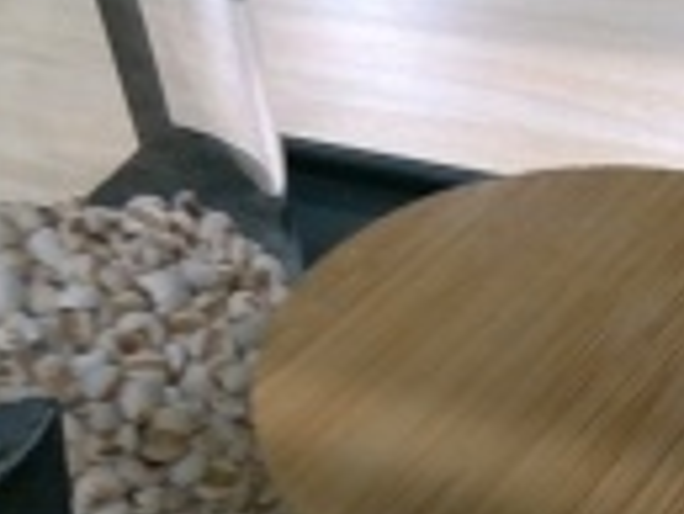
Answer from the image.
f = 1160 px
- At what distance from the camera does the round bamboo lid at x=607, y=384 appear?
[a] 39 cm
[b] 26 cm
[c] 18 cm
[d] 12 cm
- d
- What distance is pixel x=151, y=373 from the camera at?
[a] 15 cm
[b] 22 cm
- a
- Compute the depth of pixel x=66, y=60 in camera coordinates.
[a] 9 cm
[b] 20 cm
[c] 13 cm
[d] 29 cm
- c
